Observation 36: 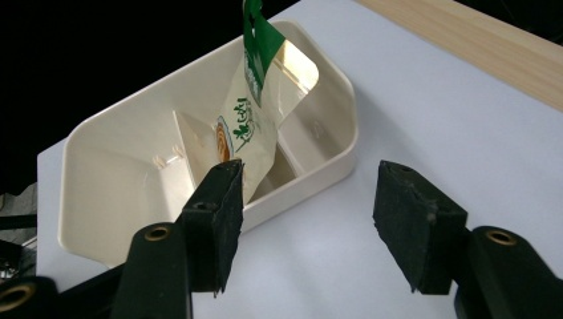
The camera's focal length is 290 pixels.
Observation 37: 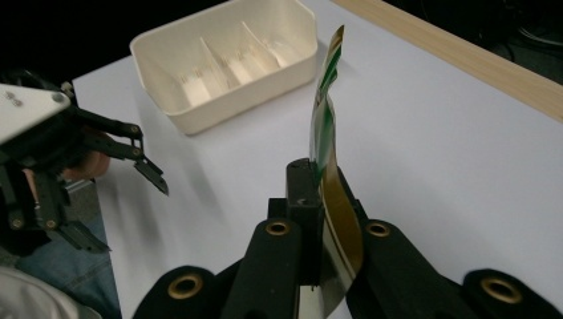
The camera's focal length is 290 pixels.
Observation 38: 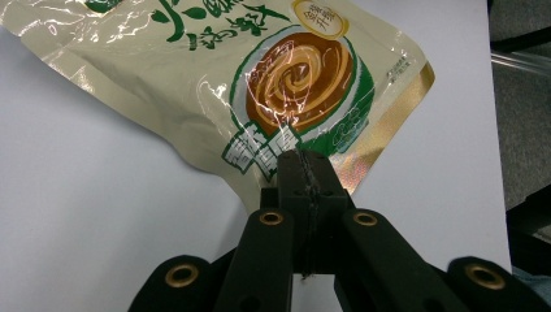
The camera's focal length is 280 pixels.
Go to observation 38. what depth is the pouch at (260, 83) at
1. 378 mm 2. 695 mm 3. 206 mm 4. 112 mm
4. 112 mm
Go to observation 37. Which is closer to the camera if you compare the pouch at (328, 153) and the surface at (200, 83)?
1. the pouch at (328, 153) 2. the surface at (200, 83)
1. the pouch at (328, 153)
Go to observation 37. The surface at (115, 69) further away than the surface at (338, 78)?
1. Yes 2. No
1. Yes
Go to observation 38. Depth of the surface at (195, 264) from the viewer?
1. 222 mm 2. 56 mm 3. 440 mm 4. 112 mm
2. 56 mm
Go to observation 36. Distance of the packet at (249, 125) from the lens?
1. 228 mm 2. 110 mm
1. 228 mm
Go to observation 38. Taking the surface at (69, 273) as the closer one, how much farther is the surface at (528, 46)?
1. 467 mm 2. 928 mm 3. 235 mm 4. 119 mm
2. 928 mm
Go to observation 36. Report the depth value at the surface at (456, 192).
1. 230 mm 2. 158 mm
1. 230 mm
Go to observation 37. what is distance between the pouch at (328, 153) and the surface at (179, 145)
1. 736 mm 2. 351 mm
2. 351 mm
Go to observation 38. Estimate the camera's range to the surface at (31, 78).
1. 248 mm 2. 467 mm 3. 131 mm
3. 131 mm
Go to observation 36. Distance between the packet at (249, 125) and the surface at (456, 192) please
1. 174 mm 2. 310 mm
1. 174 mm
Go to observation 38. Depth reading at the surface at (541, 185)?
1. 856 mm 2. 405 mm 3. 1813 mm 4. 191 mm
1. 856 mm
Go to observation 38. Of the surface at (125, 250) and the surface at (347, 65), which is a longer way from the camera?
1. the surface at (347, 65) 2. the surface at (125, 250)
1. the surface at (347, 65)
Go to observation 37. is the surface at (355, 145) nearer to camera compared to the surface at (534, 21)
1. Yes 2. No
1. Yes
